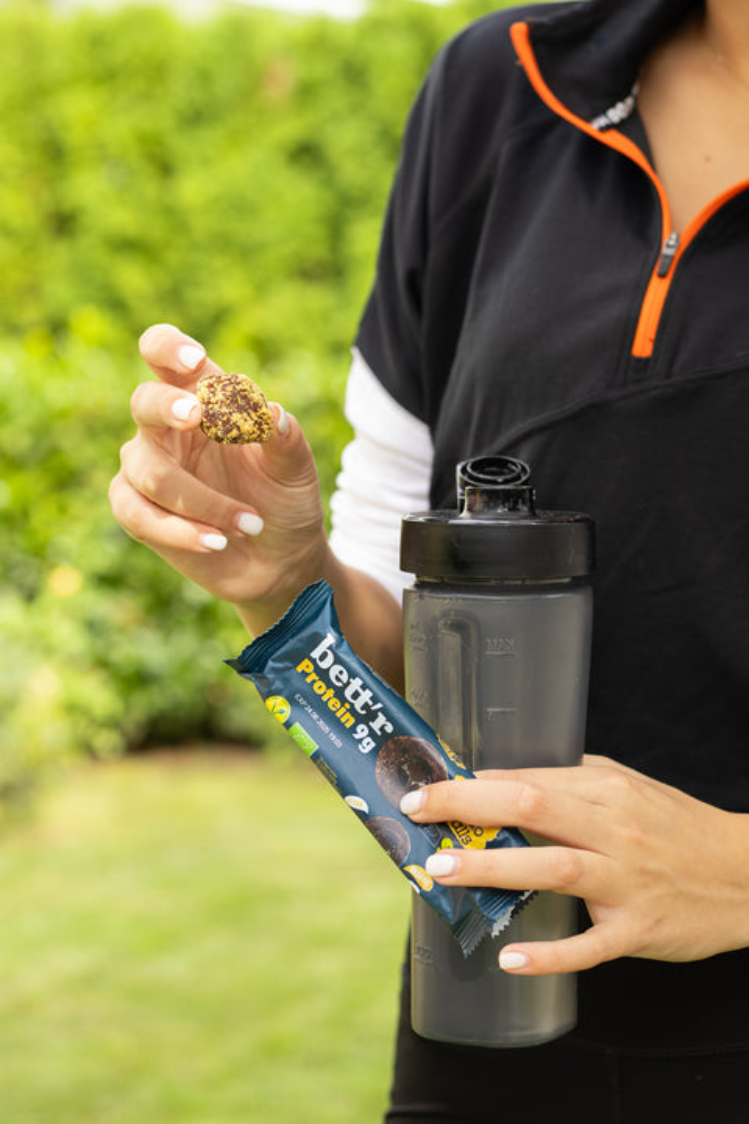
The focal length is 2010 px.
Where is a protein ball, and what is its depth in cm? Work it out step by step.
Location: (233, 409)
Edges: (198, 380), (267, 439)
Apparent size = √((267 - 198)² + (439 - 380)²) = 91 px
True size ≈ 3.6 cm
Depth = focal length × true size / apparent size = 2010 × 3.6 / 91 = 79.5 cm
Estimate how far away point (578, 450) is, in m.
0.858
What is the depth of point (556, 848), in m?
0.724
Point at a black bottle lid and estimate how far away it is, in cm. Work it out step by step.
Location: (496, 531)
Edges: (401, 528), (592, 534)
Apparent size = √((592 - 401)² + (534 - 528)²) = 191 px
True size ≈ 7.1 cm
Depth = focal length × true size / apparent size = 2010 × 7.1 / 191 = 74.7 cm
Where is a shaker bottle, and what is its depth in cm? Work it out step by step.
Location: (495, 714)
Edges: (495, 1042), (500, 461)
Apparent size = √((500 - 495)² + (1042 - 461)²) = 581 px
True size ≈ 22.3 cm
Depth = focal length × true size / apparent size = 2010 × 22.3 / 581 = 77.1 cm
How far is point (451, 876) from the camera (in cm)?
72.9
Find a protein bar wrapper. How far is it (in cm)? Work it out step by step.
Location: (370, 751)
Edges: (280, 620), (498, 929)
Apparent size = √((498 - 280)² + (929 - 620)²) = 378 px
True size ≈ 14.2 cm
Depth = focal length × true size / apparent size = 2010 × 14.2 / 378 = 75.5 cm
